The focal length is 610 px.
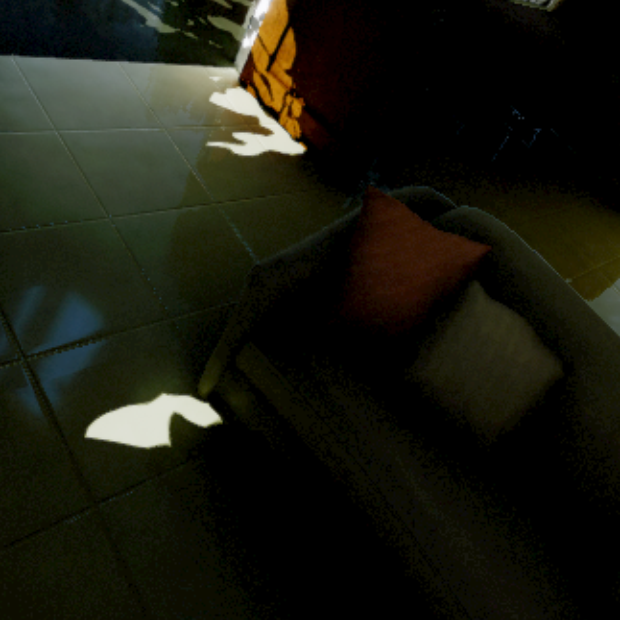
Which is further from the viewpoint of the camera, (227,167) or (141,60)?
(141,60)

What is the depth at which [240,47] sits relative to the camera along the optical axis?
346 cm

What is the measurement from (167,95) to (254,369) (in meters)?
1.90

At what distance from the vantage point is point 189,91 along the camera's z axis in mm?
3164

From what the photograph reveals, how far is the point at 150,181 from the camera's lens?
262cm

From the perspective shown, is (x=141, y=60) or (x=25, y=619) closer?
(x=25, y=619)

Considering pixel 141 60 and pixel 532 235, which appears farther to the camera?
pixel 532 235

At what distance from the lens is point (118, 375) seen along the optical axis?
2009 millimetres

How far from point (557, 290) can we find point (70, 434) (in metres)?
1.48

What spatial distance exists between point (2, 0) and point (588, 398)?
3.10 meters

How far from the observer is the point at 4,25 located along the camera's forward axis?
9.26 ft

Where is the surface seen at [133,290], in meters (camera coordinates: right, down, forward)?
(-0.63, -0.08, 2.24)

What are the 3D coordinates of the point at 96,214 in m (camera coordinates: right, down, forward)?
(-0.82, -0.38, 2.38)

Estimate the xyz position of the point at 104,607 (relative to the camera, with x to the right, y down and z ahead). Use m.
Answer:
(-0.51, 0.73, 1.61)

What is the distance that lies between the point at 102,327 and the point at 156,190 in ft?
2.49

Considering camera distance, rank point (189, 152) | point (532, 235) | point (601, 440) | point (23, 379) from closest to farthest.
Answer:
1. point (601, 440)
2. point (23, 379)
3. point (189, 152)
4. point (532, 235)

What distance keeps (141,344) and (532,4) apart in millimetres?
4192

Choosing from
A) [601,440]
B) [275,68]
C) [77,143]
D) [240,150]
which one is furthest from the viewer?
[275,68]

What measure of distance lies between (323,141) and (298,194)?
40 centimetres

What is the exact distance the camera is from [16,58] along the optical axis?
2.72 m

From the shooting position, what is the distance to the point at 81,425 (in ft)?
6.11

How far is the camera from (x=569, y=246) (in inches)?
159

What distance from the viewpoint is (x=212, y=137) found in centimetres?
301
